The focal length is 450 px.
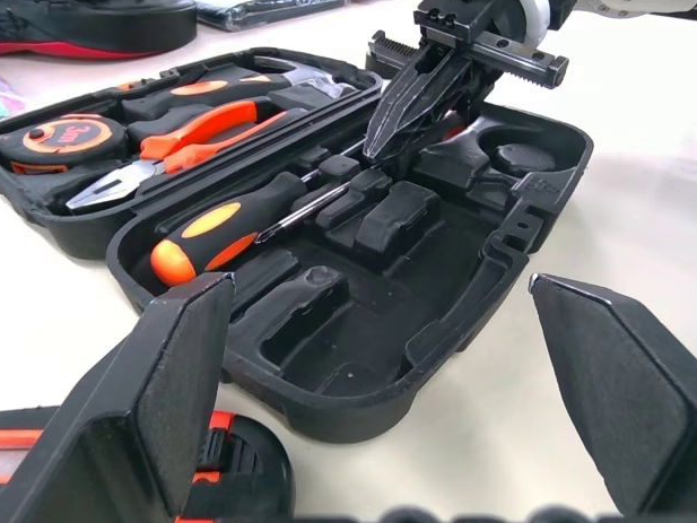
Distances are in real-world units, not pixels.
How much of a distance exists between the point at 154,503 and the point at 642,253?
23.5 cm

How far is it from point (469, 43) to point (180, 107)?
187mm

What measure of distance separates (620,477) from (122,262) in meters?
0.171

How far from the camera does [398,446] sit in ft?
0.464

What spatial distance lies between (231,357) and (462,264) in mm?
113

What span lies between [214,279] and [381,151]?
157mm

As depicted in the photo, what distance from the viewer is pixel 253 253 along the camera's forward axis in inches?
8.15

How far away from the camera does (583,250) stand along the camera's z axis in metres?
0.220

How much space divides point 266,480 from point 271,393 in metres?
0.024

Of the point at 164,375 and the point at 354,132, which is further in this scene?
the point at 354,132

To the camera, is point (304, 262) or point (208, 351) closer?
point (208, 351)

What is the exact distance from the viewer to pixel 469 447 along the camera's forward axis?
5.56 inches

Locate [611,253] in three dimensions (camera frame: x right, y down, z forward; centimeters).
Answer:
(13.0, -0.4, 21.8)

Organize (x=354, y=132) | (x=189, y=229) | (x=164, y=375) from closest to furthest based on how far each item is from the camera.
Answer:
(x=164, y=375) → (x=189, y=229) → (x=354, y=132)

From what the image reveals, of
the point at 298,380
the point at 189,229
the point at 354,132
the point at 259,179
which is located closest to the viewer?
the point at 298,380

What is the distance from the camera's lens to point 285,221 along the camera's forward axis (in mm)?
213

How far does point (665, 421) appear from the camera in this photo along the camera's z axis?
0.061m

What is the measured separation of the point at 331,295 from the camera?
0.577ft

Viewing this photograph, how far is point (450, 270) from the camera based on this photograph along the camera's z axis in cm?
20.1

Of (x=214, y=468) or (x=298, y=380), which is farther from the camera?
(x=298, y=380)

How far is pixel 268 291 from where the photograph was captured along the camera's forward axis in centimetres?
18.3

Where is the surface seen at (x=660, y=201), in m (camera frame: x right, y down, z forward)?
(0.180, -0.035, 0.255)

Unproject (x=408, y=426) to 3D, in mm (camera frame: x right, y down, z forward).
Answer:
(20, 55, 147)
